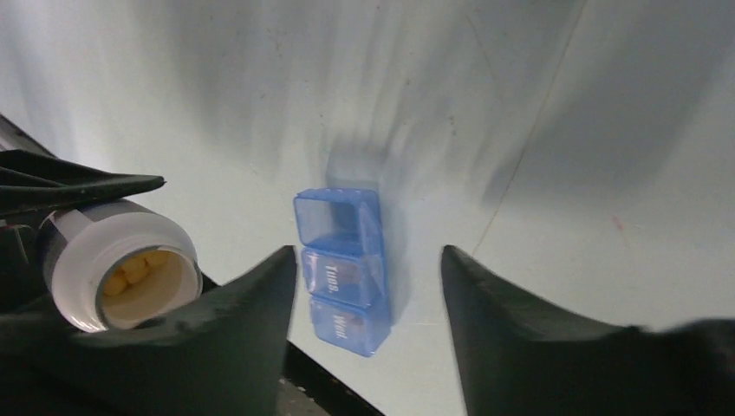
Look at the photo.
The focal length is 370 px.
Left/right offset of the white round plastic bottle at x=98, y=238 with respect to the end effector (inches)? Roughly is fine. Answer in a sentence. The side-to-side move that centers the gripper on the white round plastic bottle at x=98, y=238 is 4 inches to the left.
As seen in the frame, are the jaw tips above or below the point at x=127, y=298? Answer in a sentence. In the frame, the jaw tips are above the point at x=127, y=298.
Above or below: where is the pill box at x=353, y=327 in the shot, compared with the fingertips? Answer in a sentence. The pill box at x=353, y=327 appears below the fingertips in the shot.
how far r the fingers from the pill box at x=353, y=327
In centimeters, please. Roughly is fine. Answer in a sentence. The distance from the fingertips to the pill box at x=353, y=327 is 6 centimeters.
